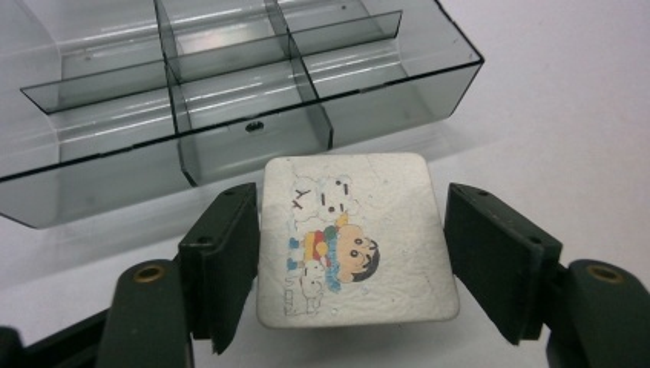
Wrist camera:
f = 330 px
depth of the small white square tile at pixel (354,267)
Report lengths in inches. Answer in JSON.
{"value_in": 3.4}
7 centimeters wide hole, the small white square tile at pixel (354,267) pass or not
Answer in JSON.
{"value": true}
